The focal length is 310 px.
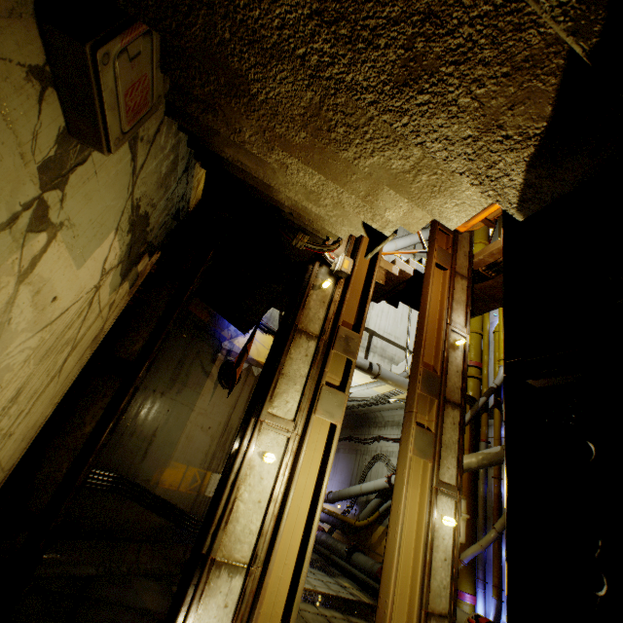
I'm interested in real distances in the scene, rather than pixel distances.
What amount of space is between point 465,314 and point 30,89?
279 inches

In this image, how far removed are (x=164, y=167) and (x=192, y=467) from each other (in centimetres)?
743

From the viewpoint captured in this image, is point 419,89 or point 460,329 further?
point 460,329

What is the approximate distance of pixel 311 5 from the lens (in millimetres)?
910

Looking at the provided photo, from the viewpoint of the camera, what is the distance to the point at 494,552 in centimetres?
964

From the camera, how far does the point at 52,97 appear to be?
1.38 meters

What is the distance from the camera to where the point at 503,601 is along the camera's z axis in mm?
9070

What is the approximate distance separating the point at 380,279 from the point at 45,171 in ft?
20.3

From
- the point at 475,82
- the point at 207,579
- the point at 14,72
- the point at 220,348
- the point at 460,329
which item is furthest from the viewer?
the point at 220,348

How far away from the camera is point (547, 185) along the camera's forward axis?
1.15 metres

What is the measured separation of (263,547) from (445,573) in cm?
286

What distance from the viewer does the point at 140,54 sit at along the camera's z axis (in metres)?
1.46

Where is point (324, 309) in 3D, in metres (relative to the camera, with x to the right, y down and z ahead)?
(0.22, -0.04, 5.23)

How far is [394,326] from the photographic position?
13.4 metres

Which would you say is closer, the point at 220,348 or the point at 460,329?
the point at 460,329

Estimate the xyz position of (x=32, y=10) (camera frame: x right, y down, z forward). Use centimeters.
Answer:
(-100, -108, 112)

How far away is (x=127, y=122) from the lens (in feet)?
5.32

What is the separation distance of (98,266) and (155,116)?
1.29m

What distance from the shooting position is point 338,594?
31.1 ft

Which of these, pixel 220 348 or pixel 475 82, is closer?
pixel 475 82

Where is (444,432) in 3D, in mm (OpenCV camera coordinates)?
(2301, 2099, 5395)

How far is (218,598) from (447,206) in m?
4.38

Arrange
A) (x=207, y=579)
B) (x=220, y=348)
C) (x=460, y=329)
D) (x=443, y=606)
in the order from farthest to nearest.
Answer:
1. (x=220, y=348)
2. (x=460, y=329)
3. (x=443, y=606)
4. (x=207, y=579)
